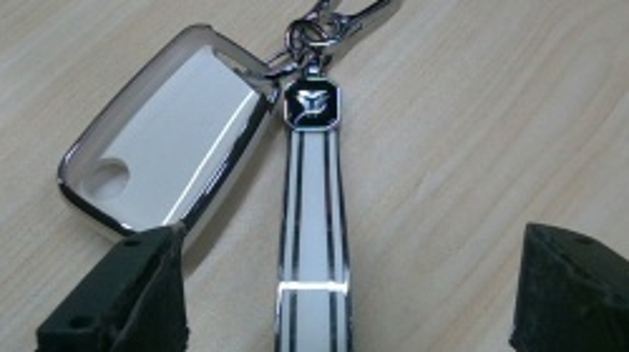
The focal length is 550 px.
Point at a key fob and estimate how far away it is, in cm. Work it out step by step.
Pixel: (167, 132)
Edge pixels: (108, 223), (229, 41)
Apparent size = √((229 - 108)² + (223 - 41)²) = 219 px
Real size ≈ 6.4 cm
Distance = focal length · real size / apparent size = 550 · 6.4 / 219 = 16.1 cm
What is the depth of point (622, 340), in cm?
7.1
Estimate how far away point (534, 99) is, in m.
0.169
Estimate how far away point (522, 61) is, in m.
0.175
